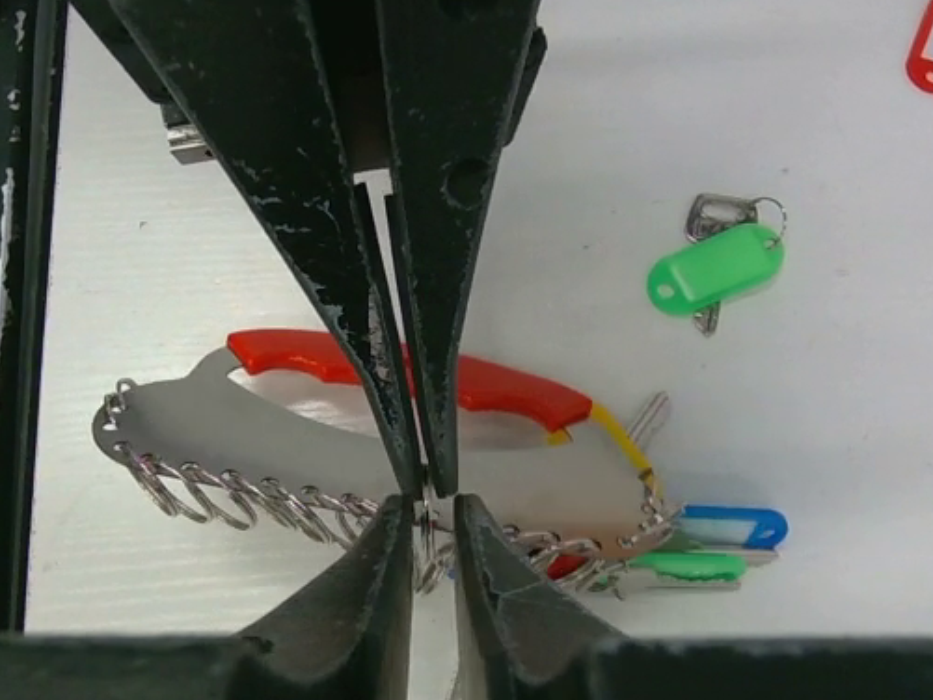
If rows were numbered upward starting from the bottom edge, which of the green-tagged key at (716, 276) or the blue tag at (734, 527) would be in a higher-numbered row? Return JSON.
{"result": "the green-tagged key"}
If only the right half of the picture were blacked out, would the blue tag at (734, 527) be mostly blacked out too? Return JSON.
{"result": "yes"}
